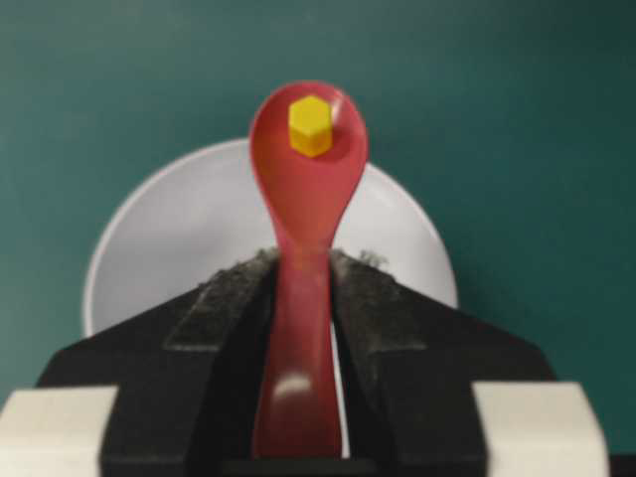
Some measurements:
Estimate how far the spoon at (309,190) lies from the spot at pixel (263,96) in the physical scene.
10 inches or so.

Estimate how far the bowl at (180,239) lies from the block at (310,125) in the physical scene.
6 inches or so.

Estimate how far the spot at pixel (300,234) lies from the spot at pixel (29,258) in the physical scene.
9 inches or so.

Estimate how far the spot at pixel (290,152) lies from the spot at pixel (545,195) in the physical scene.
10 inches or so.

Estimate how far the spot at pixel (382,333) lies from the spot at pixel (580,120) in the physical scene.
14 inches or so.

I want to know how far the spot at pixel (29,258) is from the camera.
It's about 13 inches away.

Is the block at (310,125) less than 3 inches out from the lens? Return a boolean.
false

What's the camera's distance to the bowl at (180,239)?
Depth: 12 inches.

